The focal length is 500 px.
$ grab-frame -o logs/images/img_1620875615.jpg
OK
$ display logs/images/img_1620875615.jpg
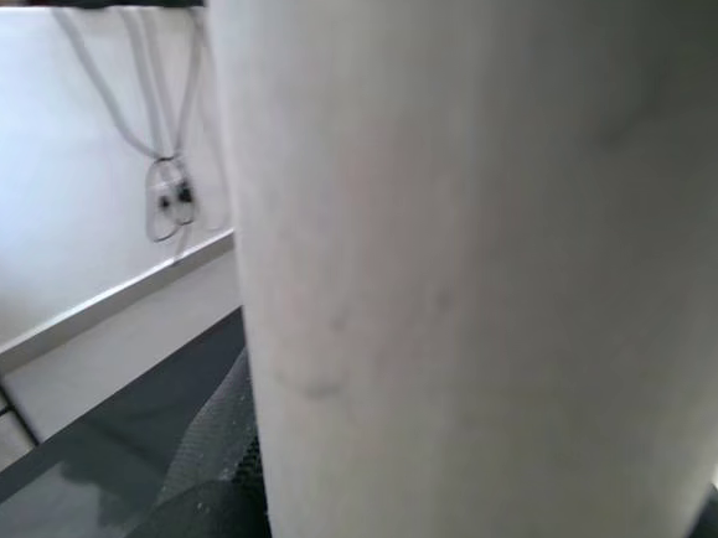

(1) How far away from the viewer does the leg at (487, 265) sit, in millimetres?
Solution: 47 mm
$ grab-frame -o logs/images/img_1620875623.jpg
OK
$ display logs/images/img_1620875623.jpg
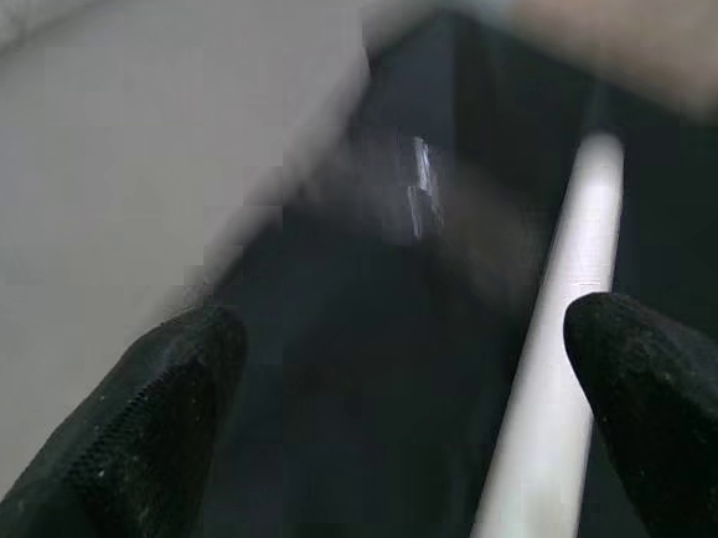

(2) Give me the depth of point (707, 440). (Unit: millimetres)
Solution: 62 mm
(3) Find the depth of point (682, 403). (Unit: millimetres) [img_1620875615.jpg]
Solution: 51 mm
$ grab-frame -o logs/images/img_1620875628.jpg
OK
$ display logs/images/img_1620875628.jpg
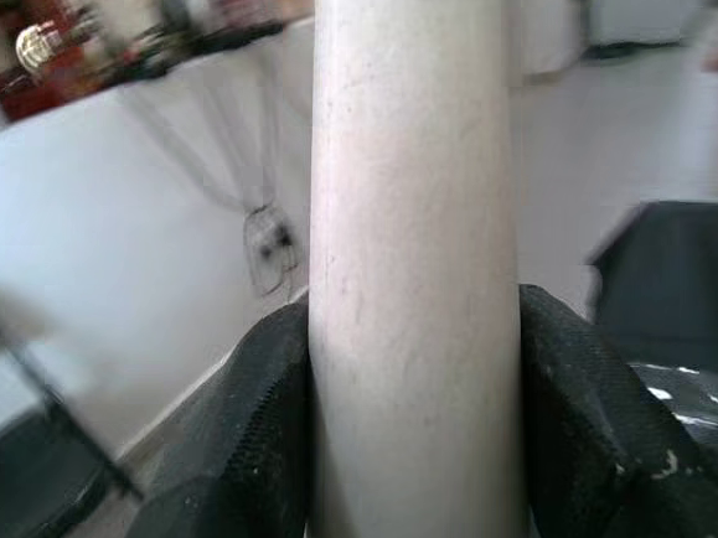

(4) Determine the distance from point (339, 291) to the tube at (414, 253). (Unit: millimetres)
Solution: 12 mm
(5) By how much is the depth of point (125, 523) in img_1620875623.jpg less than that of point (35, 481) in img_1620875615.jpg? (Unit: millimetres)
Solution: 168 mm
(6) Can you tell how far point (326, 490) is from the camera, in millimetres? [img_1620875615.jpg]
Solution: 64 mm
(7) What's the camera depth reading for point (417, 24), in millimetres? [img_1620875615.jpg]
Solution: 42 mm
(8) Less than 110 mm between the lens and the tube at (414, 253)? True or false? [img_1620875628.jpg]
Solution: True
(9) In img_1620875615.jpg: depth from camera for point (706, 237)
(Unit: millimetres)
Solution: 44 mm
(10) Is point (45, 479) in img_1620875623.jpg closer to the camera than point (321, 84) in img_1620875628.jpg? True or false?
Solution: True
